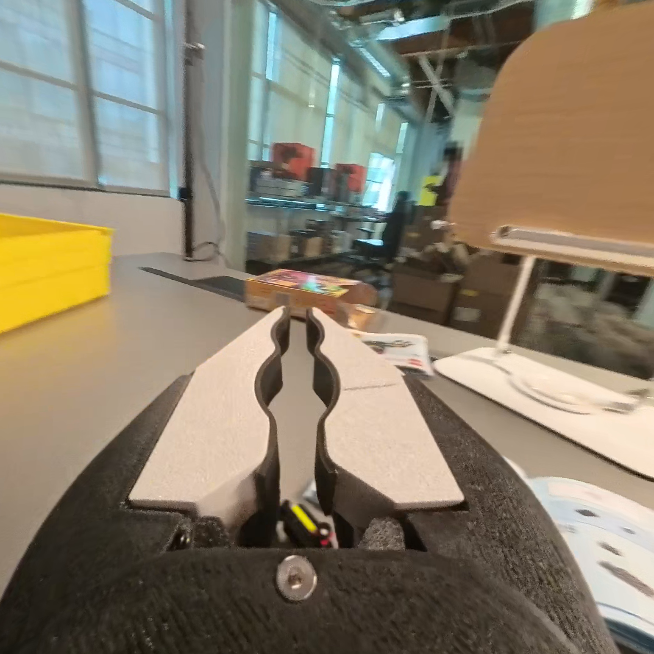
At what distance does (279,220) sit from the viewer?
477.6 centimetres

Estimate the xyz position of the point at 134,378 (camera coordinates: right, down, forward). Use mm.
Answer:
(-187, 50, 310)

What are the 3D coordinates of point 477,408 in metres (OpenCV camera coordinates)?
(0.149, 0.084, 0.357)

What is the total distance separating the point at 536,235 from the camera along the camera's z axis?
36.2cm

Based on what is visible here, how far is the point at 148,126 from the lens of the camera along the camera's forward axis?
3019 mm

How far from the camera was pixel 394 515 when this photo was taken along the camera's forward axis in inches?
2.46

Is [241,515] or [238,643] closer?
[238,643]

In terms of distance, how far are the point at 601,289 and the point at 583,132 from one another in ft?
12.225

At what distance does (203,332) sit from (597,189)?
0.447 m

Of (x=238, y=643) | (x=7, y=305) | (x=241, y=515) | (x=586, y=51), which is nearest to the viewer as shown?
(x=238, y=643)

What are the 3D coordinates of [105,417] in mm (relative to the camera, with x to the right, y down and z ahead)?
(-177, 72, 252)

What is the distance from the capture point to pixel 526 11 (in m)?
4.411

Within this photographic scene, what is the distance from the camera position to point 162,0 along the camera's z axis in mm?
2873

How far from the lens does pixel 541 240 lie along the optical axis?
0.362m

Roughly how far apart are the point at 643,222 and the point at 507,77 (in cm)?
21.7

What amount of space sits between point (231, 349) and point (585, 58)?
0.474 m

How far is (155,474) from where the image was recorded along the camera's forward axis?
0.065m

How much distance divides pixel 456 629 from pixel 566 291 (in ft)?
20.704

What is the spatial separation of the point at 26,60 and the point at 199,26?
4.881ft

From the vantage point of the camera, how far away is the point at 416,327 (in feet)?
1.904

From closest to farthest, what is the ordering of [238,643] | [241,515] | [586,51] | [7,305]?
[238,643]
[241,515]
[7,305]
[586,51]

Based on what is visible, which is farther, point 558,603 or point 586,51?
point 586,51
